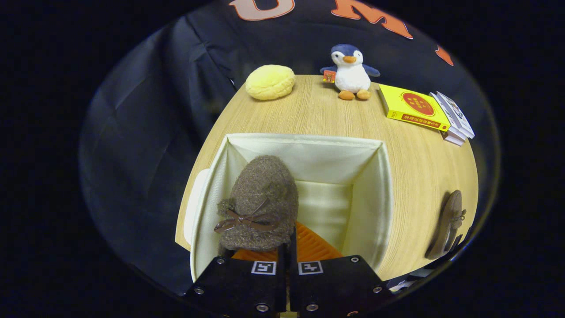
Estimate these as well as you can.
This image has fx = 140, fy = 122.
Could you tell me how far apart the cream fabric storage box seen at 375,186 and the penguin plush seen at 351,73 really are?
0.400 meters
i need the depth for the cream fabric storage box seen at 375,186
0.142 meters
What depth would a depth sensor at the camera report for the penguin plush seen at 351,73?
0.322 meters
